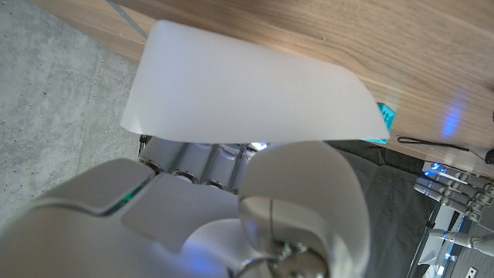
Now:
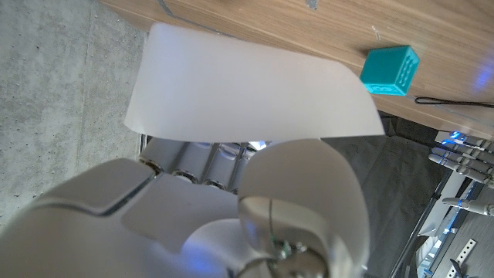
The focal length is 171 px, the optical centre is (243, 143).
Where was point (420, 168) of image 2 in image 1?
[412, 197]
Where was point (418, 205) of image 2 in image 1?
[414, 234]
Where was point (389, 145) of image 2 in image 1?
[380, 174]
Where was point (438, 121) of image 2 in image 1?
[422, 154]
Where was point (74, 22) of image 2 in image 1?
[81, 67]
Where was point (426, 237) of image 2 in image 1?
[427, 266]
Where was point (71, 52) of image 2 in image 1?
[75, 94]
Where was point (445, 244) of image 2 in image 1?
[447, 273]
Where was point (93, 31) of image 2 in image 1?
[98, 73]
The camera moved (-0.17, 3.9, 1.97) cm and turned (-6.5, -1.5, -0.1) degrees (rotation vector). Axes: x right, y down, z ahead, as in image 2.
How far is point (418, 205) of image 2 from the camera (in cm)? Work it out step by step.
In image 1: (414, 234)
Lens distortion: small, but non-square pixels can throw off triangulation
Depth ≈ 89.1 cm
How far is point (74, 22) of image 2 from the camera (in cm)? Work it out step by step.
In image 1: (81, 67)
Lens distortion: small, but non-square pixels can throw off triangulation
Depth ≈ 42.2 cm
